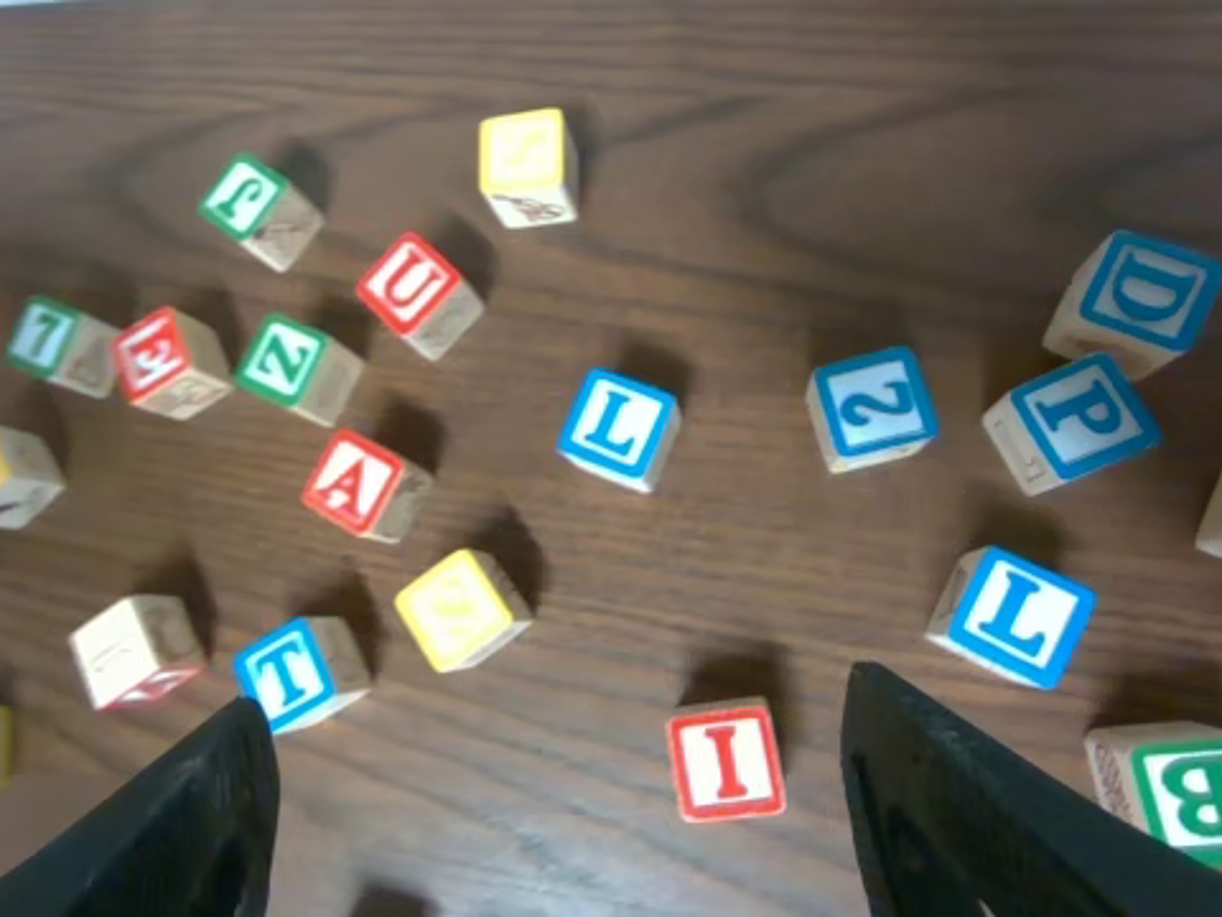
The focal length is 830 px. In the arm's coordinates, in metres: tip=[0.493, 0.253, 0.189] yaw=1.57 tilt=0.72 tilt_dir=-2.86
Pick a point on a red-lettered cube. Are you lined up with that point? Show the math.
Red-lettered cube: at (721, 734)
Going straight down, the gripper lands at: (674, 705)
Offset right in the picture: about 0.016 m
Offset up in the picture: about -0.007 m
Picture right, in the arm's axes = (cos(yaw), sin(yaw)) = (cos(1.57), sin(1.57)) = (0.001, 1.000)
Picture up, in the arm's axes = (-sin(yaw), cos(yaw)) = (-1.000, 0.001)
Move = offset right * picture right + offset up * picture up = 0.016 * (0.001, 1.000) + (-0.007) * (-1.000, 0.001) = (0.007, 0.016) m
Target = tip + move = (0.493, 0.253) + (0.007, 0.016) = (0.500, 0.269) m
Length of the move = sqrt(0.007^2 + 0.016^2) = 0.017 m
Lined up (within 0.02 m)? 0.017 < 0.02, so yes
